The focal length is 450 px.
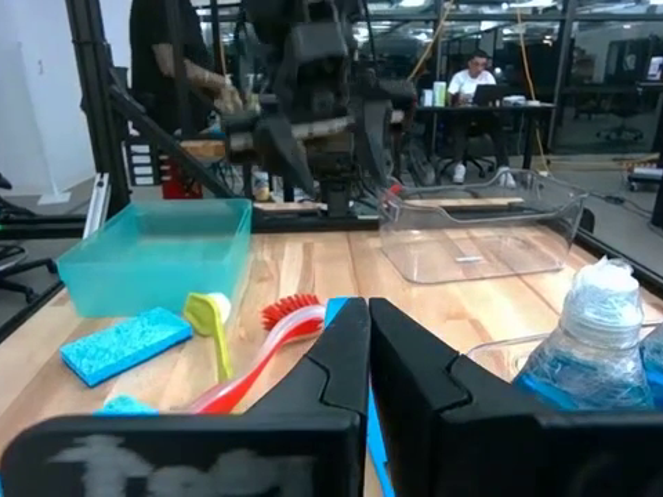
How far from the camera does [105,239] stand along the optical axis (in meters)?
0.588

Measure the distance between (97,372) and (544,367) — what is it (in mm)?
354

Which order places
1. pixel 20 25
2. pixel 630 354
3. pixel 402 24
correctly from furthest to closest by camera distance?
pixel 402 24 > pixel 20 25 > pixel 630 354

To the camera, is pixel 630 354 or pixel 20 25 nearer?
pixel 630 354

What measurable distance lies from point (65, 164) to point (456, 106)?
135.14 inches

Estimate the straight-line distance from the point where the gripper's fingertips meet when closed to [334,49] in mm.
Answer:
330

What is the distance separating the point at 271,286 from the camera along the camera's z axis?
22.46 inches

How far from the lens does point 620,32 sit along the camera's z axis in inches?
171.58

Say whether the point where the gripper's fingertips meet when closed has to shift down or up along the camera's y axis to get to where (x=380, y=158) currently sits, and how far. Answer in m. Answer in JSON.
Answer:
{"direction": "up", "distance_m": 0.100}

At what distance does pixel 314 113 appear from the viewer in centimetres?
40.8

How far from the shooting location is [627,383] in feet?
0.602

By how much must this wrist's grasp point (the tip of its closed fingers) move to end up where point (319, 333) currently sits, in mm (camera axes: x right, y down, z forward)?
(-23, 67, 341)

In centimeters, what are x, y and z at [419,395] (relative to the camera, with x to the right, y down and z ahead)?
(1.3, 2.2, 6.8)

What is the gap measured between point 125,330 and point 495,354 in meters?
0.359

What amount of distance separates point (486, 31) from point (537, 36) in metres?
0.524

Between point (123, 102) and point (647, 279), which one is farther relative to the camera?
point (123, 102)

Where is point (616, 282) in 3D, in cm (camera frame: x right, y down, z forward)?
(11.8, 1.4, 18.4)

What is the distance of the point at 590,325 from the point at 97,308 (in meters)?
0.480

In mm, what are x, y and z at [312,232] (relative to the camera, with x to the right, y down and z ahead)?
(-31, -27, 751)

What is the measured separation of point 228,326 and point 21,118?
13.384 feet

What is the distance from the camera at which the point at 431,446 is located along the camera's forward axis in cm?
6.4

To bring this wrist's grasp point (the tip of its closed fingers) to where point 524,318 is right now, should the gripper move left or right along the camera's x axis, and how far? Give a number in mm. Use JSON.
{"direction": "right", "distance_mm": 198}

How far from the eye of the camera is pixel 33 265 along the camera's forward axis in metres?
2.545

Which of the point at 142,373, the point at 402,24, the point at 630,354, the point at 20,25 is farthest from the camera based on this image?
the point at 402,24

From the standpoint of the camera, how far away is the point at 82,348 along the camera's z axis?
0.413 metres

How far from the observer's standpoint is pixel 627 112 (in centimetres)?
463.6

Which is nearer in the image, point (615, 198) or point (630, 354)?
point (630, 354)
